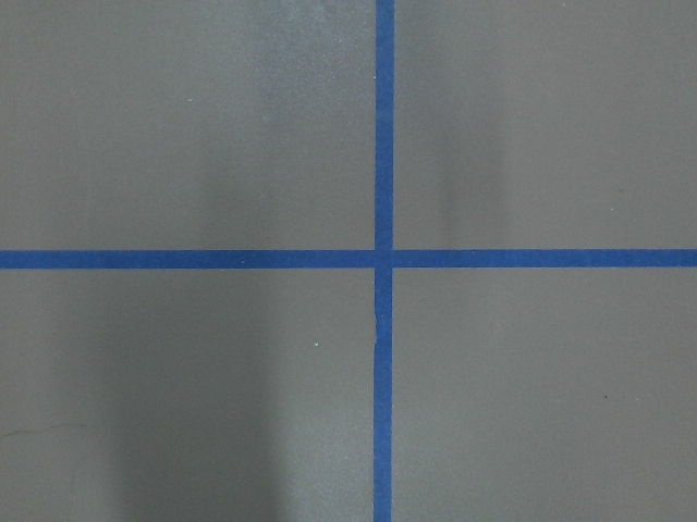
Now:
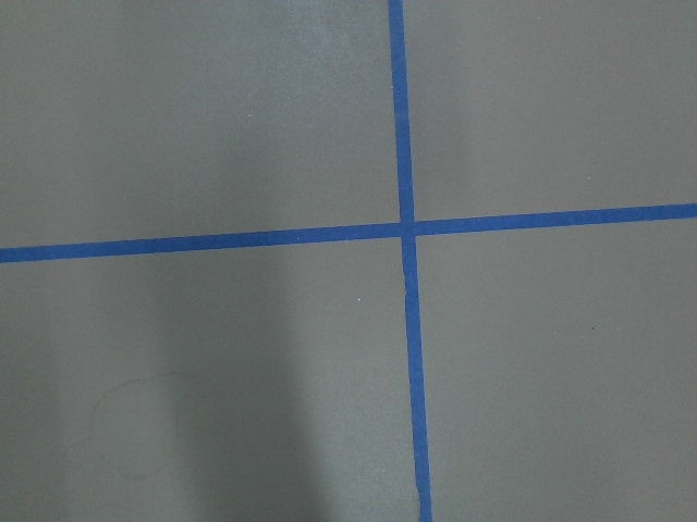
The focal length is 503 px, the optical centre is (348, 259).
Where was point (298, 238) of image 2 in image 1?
[244, 262]
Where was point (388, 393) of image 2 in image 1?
[345, 464]
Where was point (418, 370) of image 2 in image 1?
[386, 437]
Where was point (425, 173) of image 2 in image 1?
[409, 189]
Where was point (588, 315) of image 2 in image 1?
[601, 380]
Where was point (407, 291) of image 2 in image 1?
[378, 338]
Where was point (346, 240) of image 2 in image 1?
[305, 268]
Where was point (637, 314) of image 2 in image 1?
[660, 382]
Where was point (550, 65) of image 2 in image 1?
[574, 65]
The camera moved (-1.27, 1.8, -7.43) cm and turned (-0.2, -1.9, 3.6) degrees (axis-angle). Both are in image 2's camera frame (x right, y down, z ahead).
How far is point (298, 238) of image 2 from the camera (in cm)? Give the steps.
In image 1: (244, 262)
Lens distortion: small
Without the rotation = (244, 262) rotated by (0.2, 1.9, -3.6) degrees = (262, 266)
Shift in x = 262 - 298 = -36 px
Pixels from centre = 262 - 348 = -86 px
Depth = (focal length * move right - pixels from centre * move ahead) / shift = (503 * (-1.27) - (-86) * (-7.43)) / (-36) = (-638.81 - 638.98) / (-36) = -1277.79 / (-36) = 35.5 cm
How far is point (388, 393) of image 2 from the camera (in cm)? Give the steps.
In image 1: (345, 464)
Lens distortion: small
Without the rotation = (345, 464) rotated by (0.2, 1.9, -3.6) degrees = (374, 461)
Shift in y = 461 - 393 = 68 px
Pixels from centre = 461 - 259 = 202 px
Depth = (focal length * move down - pixels from centre * move ahead) / shift = (503 * 1.8 - 202 * (-7.43)) / 68 = (905.4 - (-1500.86)) / 68 = 2406.26 / 68 = 35.4 cm
